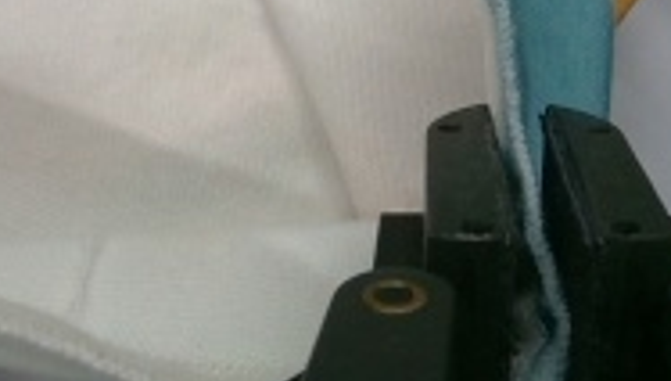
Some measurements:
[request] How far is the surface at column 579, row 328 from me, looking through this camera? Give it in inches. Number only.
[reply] 3.1
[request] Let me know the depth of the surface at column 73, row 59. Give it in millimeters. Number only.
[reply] 126
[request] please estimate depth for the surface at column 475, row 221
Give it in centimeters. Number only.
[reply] 7.8
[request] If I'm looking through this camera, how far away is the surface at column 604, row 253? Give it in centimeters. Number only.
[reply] 7.3
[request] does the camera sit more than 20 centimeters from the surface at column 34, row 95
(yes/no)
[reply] No.
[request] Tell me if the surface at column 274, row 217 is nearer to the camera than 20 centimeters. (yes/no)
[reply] Yes.
